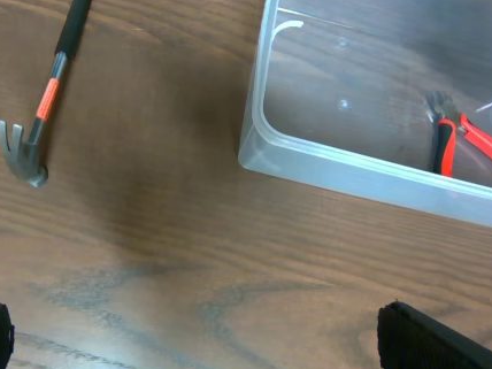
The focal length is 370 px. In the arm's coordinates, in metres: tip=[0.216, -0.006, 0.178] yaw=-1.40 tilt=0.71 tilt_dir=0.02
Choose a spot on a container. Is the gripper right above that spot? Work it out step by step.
Container: at (370, 43)
Going straight down, the gripper lands at: (162, 294)
Error right in the picture ≈ 0.190 m
Error up in the picture ≈ 0.230 m
Picture right, in the arm's axes = (cos(yaw), sin(yaw)) = (cos(-1.40), sin(-1.40)) = (0.170, -0.985)
Picture up, in the arm's axes = (-sin(yaw), cos(yaw)) = (0.985, 0.170)
Move = error right * picture right + error up * picture up = 0.190 * (0.170, -0.985) + 0.230 * (0.985, 0.170) = (0.259, -0.148) m
New position = tip + move = (0.216, -0.006) + (0.259, -0.148) = (0.475, -0.154) m
Distance to move = sqrt(0.259^2 + (-0.148)^2) = 0.298 m
Lined up (within 0.02 m)? 0.298 >= 0.02, so no
